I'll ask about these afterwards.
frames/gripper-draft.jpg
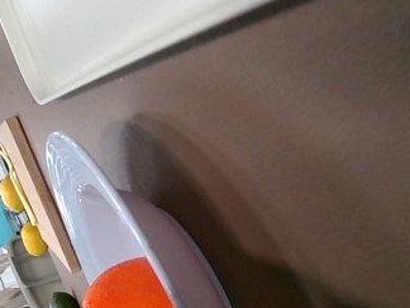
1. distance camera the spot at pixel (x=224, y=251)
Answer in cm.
20.2 centimeters.
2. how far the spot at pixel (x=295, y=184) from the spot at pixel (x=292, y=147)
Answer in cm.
1.2 centimeters.
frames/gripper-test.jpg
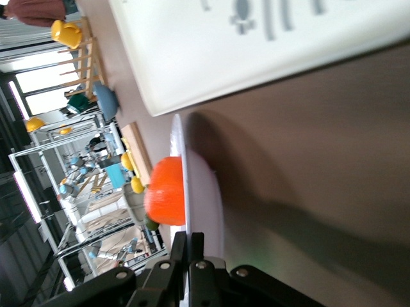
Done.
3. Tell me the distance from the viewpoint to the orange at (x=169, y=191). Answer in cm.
21.9 centimeters.
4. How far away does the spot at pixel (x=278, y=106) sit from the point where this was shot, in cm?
13.7 centimeters.
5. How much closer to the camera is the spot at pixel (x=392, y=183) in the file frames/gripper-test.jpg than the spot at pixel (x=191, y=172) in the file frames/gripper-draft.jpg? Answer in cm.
10.8 centimeters.
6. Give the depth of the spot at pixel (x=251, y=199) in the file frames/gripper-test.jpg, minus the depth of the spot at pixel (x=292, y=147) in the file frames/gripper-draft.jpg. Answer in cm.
7.2 centimeters.
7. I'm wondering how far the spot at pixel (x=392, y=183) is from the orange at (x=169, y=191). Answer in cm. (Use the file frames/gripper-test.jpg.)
16.5 centimeters.
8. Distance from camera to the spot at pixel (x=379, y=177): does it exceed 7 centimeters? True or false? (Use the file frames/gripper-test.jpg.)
True.
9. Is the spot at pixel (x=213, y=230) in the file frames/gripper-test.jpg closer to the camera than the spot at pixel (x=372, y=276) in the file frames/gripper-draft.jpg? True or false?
False.
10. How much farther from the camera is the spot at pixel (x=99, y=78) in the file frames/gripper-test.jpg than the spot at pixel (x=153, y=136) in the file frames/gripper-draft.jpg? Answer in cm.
78.2 centimeters.
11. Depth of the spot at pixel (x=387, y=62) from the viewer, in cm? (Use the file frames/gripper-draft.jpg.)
9.6 centimeters.
